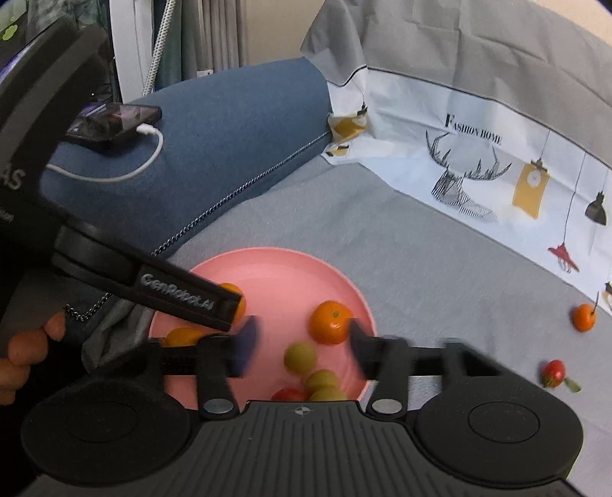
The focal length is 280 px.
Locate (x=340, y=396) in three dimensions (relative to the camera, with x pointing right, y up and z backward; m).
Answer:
(0.027, -0.103, -0.193)

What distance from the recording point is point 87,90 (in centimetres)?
105.3

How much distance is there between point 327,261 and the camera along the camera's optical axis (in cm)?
33.0

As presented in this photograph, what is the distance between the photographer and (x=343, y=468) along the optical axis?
0.040 m

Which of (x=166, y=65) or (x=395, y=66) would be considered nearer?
(x=395, y=66)

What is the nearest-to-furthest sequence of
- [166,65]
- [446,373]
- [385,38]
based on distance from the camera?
[446,373] → [385,38] → [166,65]

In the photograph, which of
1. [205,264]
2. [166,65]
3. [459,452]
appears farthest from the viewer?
[166,65]

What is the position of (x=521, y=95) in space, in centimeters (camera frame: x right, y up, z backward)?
(40.7, 30.0, -35.5)

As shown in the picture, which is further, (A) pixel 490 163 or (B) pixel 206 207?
(A) pixel 490 163

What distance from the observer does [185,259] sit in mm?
285

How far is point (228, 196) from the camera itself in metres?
0.352

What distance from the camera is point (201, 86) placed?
33.6 cm

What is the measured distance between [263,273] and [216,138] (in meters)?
0.166

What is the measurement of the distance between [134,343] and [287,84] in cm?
42.8

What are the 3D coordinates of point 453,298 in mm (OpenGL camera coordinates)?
(173, -50, -298)

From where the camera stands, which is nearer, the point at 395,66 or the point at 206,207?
the point at 206,207

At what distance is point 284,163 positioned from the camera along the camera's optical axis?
1.419 ft

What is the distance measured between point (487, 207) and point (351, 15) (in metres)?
0.469

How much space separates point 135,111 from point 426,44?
0.517m

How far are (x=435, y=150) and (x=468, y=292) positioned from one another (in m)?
0.332

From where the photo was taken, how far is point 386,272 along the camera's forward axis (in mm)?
323

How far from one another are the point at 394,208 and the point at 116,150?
0.367m

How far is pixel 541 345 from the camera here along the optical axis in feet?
0.803
